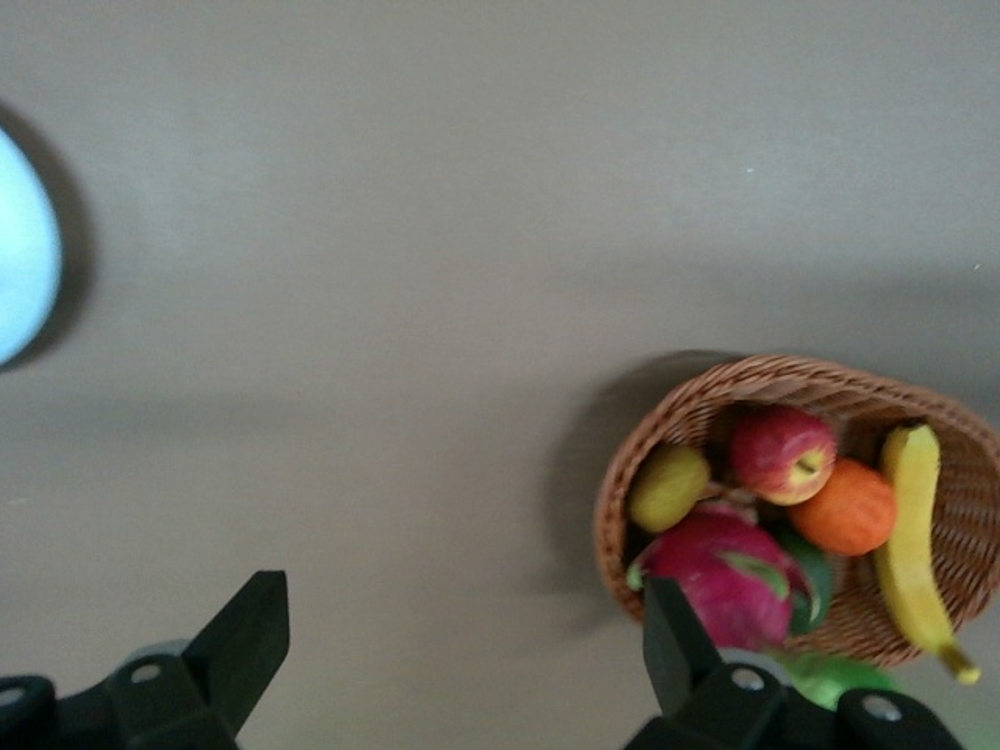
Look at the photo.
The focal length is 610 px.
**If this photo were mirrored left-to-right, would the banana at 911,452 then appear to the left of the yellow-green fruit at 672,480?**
yes

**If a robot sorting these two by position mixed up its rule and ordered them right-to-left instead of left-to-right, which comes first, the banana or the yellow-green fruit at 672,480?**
the banana

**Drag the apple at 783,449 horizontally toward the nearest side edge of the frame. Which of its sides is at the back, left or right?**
left

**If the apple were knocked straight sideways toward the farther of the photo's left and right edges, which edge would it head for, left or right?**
left

